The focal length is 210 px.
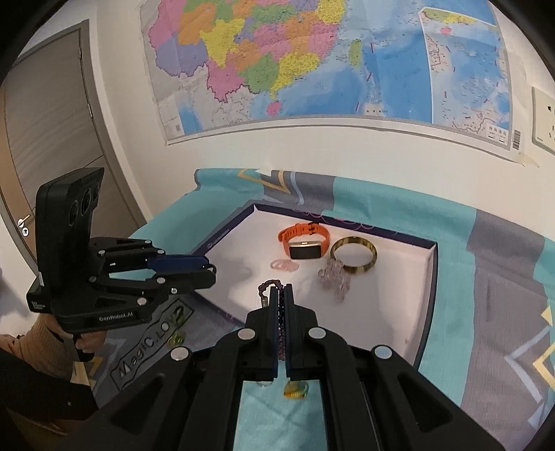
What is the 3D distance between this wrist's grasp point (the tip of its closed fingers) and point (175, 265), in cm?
11.5

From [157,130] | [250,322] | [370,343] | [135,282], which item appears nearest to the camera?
[250,322]

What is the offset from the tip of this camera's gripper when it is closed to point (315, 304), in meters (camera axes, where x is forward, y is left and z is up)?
(0.095, -0.039, -0.034)

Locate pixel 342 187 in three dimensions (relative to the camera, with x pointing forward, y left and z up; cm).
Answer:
(34.8, -11.0, 9.1)

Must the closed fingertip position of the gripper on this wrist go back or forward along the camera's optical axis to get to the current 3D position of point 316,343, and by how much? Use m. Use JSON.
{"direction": "back", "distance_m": 0.058}

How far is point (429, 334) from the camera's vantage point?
160mm

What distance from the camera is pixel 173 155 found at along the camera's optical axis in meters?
0.668

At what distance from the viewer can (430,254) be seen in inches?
8.75

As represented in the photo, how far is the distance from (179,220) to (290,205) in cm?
25.2

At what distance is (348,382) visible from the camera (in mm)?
51

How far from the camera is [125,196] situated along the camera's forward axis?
44.71 inches

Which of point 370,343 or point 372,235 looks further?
point 372,235

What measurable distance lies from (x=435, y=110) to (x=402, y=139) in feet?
0.247

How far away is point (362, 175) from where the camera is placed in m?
0.331

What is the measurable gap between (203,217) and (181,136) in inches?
13.68

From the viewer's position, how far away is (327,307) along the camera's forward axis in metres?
0.217

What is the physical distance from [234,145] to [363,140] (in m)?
0.306

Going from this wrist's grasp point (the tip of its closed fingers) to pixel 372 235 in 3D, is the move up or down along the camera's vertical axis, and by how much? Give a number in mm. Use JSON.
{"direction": "up", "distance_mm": 43}

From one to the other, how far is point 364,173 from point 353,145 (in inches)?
2.04

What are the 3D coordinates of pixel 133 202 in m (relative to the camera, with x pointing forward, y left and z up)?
(1.196, 0.995, 0.261)

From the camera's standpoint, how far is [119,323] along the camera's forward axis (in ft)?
0.343

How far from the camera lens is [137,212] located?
1245mm

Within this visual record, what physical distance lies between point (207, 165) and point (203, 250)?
378 mm

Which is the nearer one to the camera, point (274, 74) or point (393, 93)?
point (393, 93)

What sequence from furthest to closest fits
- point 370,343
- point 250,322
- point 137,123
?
point 137,123, point 370,343, point 250,322

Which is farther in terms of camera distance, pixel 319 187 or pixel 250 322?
pixel 319 187

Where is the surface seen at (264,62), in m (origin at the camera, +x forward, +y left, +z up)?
(0.287, 0.026, 0.324)
